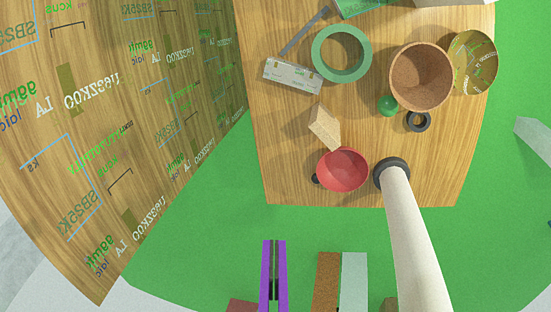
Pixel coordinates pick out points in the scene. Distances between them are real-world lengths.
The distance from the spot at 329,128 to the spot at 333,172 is 15.7 cm.
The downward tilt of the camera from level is 56 degrees.
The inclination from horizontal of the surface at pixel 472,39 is 43 degrees.
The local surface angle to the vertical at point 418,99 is 12 degrees.
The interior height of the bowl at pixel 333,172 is 4.9 cm.
